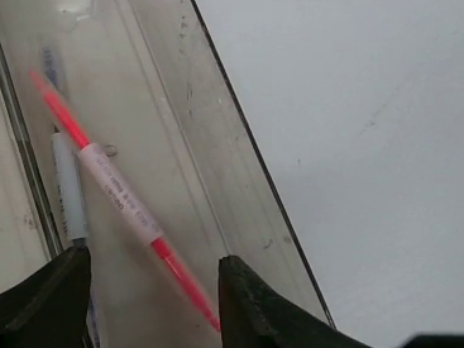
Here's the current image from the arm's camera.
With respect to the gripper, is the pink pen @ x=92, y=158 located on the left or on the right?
Left.
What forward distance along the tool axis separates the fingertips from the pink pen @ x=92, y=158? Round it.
Still 8 cm.
